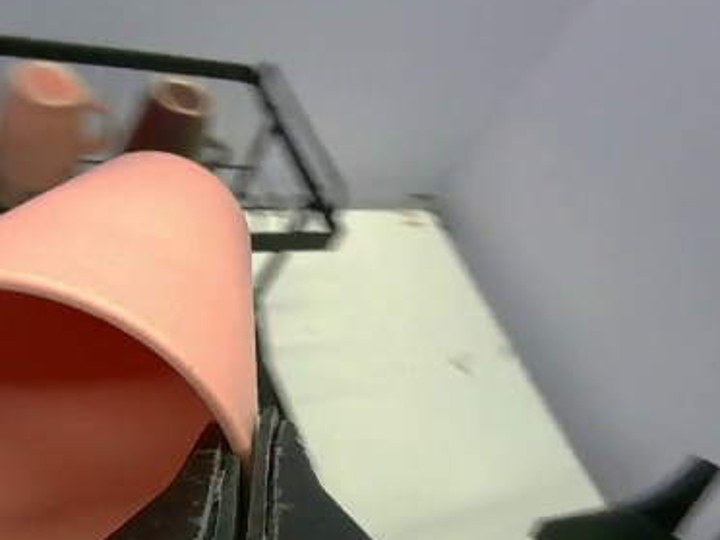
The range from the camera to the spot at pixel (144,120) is 0.56 m.
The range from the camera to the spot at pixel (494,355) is 0.96 m.
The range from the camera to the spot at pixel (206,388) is 0.12 m.
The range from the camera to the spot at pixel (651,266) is 0.92 m.
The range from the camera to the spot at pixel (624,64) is 0.94 m.
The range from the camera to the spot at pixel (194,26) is 0.75 m.
